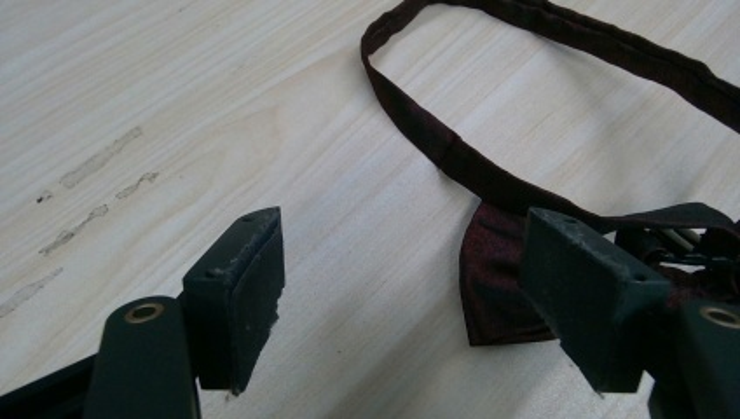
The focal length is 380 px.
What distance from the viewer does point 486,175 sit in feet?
0.457

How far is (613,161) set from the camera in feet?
0.487

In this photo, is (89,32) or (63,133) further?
(89,32)

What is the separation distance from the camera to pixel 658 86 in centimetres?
16.2

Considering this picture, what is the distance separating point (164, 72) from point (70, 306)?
112 millimetres

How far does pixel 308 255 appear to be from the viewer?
0.138m

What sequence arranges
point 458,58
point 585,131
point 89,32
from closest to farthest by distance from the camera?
point 585,131, point 458,58, point 89,32

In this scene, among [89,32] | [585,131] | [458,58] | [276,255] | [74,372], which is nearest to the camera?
[74,372]

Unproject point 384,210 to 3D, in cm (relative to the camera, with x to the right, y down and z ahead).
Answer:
(0.6, 0.0, 14.4)

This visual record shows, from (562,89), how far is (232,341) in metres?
0.164

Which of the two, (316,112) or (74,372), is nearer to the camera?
(74,372)

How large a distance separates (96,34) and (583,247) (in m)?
0.243

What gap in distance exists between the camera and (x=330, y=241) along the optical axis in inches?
5.53

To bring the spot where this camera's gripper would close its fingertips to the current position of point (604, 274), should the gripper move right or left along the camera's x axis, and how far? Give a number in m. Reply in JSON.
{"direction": "right", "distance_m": 0.033}

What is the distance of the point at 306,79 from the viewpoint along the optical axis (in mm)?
175

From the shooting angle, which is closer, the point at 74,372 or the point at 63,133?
the point at 74,372

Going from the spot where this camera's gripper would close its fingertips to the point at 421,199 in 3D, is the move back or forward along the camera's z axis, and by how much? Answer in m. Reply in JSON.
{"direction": "forward", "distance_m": 0.032}

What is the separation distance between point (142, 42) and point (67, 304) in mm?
132

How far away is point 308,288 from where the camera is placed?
13.3 cm

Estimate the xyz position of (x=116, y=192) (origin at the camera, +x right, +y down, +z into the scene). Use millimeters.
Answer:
(-104, -7, 155)

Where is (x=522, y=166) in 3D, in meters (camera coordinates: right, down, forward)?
(0.060, -0.017, 0.150)

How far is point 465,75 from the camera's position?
171 mm

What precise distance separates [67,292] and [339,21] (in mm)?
166

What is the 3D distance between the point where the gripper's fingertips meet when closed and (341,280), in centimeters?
3.3

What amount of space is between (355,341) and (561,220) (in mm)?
74

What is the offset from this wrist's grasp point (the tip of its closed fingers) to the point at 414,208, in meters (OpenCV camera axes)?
(0.007, -0.008, 0.031)

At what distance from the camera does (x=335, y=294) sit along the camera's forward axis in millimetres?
132
